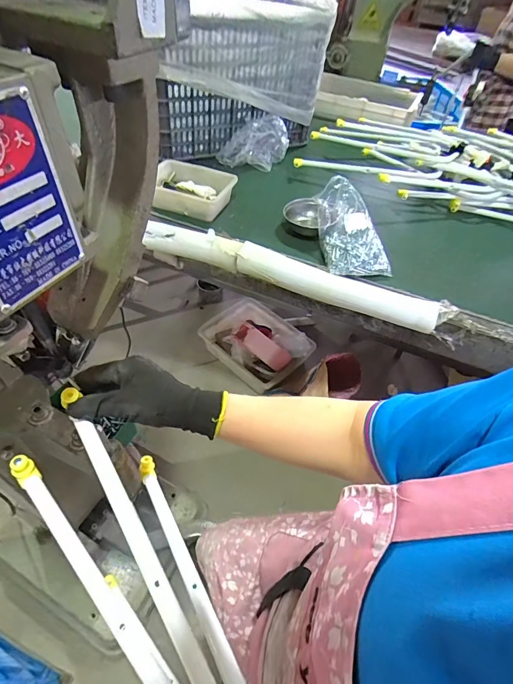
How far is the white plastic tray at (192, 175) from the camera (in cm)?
109.4
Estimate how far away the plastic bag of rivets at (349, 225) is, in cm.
95.4
